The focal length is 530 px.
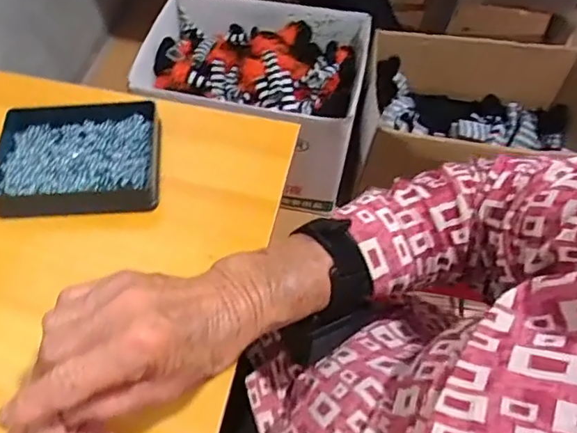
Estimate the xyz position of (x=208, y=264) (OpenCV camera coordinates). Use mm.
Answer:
(-67, 40, 432)

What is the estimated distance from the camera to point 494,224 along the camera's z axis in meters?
0.366

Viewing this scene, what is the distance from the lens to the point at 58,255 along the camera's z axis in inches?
16.60

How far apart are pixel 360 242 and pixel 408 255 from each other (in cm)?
3.5

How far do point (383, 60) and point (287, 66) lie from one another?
0.220 meters

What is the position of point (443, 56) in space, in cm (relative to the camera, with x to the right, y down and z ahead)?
(28.1, -29.8, 102.8)

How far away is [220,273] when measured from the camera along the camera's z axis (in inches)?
13.09

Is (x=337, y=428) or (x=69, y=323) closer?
(x=69, y=323)

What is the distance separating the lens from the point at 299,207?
3.443 feet

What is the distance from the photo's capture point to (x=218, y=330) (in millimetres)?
298

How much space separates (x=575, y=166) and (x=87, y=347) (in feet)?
0.986

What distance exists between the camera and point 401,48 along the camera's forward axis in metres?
1.024

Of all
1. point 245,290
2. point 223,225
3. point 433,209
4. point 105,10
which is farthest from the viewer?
point 105,10

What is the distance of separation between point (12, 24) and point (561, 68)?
40.96 inches

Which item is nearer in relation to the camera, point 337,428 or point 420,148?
point 337,428

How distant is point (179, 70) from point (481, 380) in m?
0.792

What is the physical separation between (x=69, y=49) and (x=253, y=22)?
42.3cm

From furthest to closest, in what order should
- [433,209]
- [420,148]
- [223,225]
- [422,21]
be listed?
[422,21], [420,148], [223,225], [433,209]

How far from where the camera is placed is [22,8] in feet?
3.171

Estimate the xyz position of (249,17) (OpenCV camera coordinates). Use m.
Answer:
(-0.076, -0.387, 1.008)

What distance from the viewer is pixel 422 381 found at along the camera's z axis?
31.9 centimetres

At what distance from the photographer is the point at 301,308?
13.35 inches

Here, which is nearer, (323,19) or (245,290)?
(245,290)
